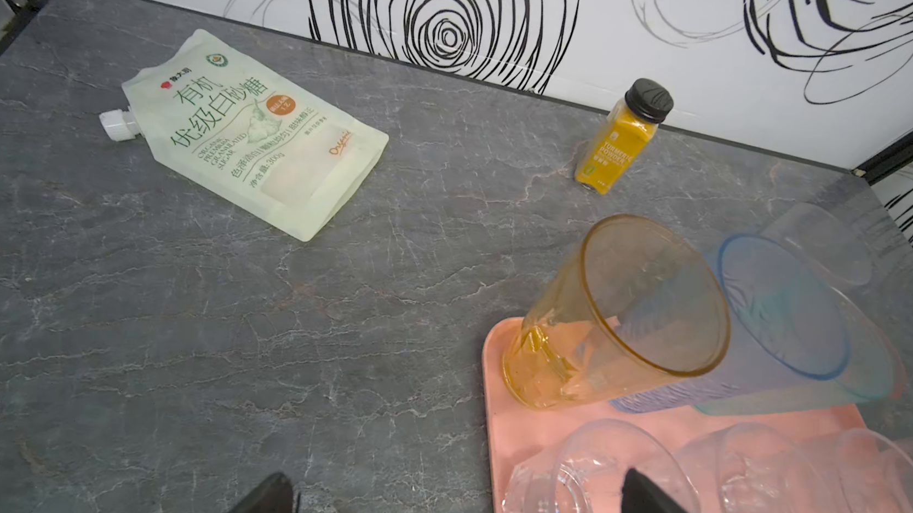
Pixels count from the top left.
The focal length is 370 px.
Which of the yellow bottle near (643,108) or the pale pouch would a right-to-left scan of the image pass over second?
a. the pale pouch
b. the yellow bottle
a

If the pale pouch and the yellow bottle near (643,108) traded places in a tray, with the yellow bottle near (643,108) moving to where the pale pouch is, which way in the image would the yellow bottle near (643,108) move, right or left?
a. right
b. left
b

